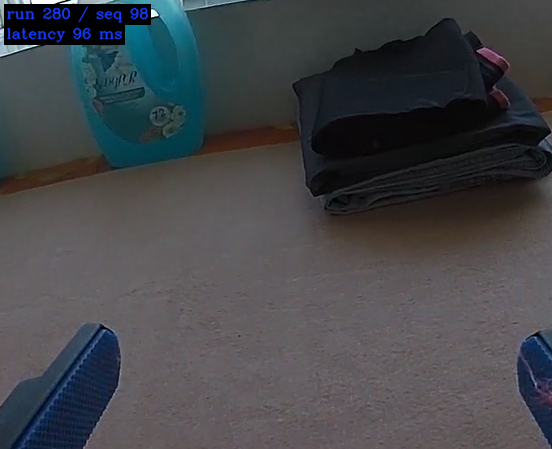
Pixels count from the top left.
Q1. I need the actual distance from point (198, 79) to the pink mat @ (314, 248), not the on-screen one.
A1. 304 mm

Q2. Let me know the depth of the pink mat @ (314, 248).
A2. 401 mm

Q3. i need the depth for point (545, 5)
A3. 579 mm

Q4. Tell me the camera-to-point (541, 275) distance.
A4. 324 mm

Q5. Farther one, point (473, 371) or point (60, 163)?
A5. Point (60, 163)

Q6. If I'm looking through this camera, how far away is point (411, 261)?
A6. 368 mm

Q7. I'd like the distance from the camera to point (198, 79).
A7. 585 mm

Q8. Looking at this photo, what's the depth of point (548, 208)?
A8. 398 mm

